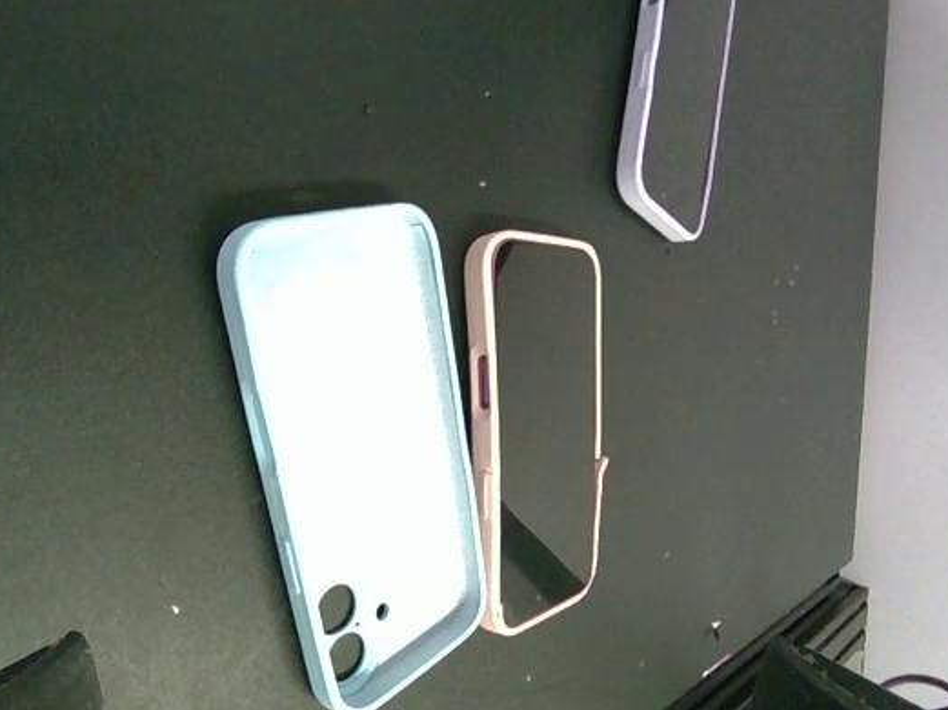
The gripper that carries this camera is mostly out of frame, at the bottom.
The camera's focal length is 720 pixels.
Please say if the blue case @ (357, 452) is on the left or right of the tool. Left.
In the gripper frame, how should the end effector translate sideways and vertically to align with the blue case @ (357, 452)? Left 2.3 centimetres, down 2.9 centimetres.
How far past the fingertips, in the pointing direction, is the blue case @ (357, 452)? 12.8 centimetres.
